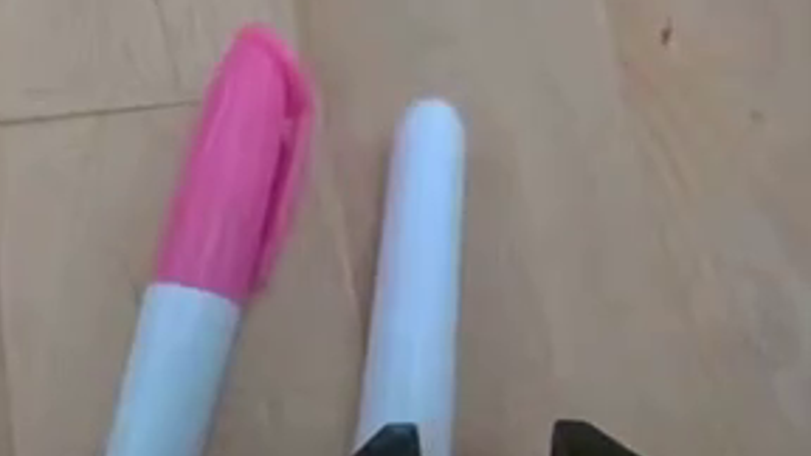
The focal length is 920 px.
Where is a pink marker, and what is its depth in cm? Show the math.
Location: (249, 156)
Edges: (137, 327), (228, 355)
Apparent size = √((228 - 137)² + (355 - 327)²) = 95 px
Physical size ≈ 1.2 cm
Distance = focal length · physical size / apparent size = 920 · 1.2 / 95 = 11.6 cm
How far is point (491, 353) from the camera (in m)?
0.125
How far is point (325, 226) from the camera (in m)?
0.125
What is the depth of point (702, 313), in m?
0.131
